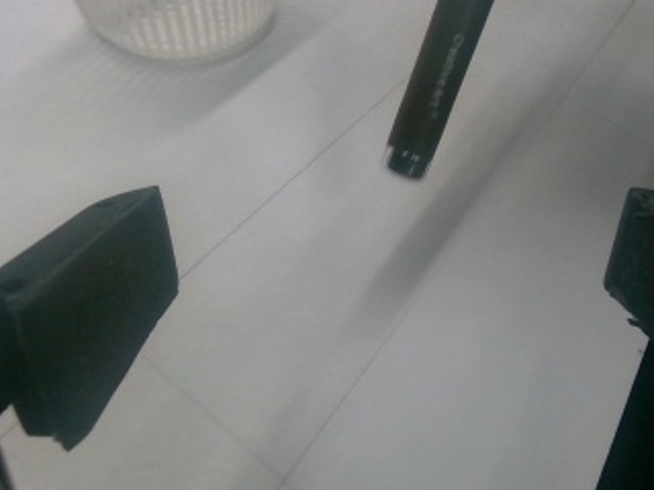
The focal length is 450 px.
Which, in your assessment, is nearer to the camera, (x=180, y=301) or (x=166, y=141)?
(x=180, y=301)

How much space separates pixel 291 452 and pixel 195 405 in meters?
0.044

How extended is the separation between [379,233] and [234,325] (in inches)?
3.41

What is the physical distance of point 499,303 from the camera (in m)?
0.220

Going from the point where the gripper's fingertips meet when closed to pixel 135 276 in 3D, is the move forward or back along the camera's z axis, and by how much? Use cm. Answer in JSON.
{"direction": "back", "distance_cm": 2.9}

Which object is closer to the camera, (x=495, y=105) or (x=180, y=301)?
(x=180, y=301)

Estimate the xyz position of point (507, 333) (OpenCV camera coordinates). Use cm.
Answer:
(9.0, 4.4, 21.2)

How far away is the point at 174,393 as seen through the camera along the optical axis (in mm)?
187

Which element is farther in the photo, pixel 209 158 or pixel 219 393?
pixel 209 158

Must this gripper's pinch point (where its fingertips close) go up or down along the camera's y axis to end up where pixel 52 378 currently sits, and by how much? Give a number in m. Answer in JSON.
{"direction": "down", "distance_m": 0.022}

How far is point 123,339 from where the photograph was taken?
0.075 m

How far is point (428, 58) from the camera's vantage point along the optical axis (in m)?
0.127

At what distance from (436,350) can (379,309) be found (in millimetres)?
33

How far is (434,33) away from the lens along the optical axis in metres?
0.127

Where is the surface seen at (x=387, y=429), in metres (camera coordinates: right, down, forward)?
(0.026, 0.079, 0.187)

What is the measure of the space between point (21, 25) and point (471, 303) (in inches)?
12.21

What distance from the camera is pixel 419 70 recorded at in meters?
0.128

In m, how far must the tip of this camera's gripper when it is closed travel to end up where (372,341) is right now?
0.110

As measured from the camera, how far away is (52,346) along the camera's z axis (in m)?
0.061

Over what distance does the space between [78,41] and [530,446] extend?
1.094 feet

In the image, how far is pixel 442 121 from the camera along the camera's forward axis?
129 millimetres

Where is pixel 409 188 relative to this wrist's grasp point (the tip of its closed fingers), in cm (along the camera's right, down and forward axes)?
(3.4, -2.7, 14.3)

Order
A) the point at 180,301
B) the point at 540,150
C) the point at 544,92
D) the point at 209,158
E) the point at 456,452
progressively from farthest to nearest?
the point at 544,92, the point at 540,150, the point at 209,158, the point at 180,301, the point at 456,452

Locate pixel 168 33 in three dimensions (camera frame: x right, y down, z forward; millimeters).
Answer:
(-88, -119, 256)

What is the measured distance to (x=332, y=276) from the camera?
0.718ft

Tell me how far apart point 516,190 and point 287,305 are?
0.500ft

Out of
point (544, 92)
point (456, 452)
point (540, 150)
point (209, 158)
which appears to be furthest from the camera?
point (544, 92)
